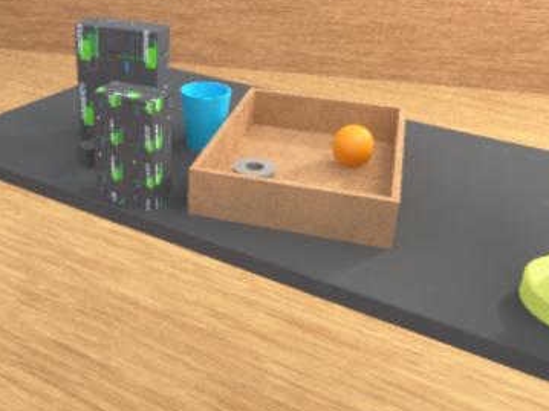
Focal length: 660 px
<question>Distance of point (139,72) from the lens?
A: 57.6 centimeters
B: 111.7 centimeters</question>
<answer>B: 111.7 centimeters</answer>
<question>Distance of the box at pixel (132,144) from the lens?
A: 94.5 centimeters
B: 166.6 centimeters</question>
<answer>A: 94.5 centimeters</answer>
<question>Distance of the cup at pixel (204,112) from the lens?
A: 114.8 centimeters
B: 81.5 centimeters
C: 57.9 centimeters</question>
<answer>A: 114.8 centimeters</answer>
<question>Distance of point (376,193) from the lens?
A: 109.6 centimeters
B: 52.3 centimeters</question>
<answer>A: 109.6 centimeters</answer>
<question>Distance of point (31,147) from the lens?
A: 115.4 centimeters
B: 29.8 centimeters
C: 227.1 centimeters
D: 58.6 centimeters</question>
<answer>A: 115.4 centimeters</answer>
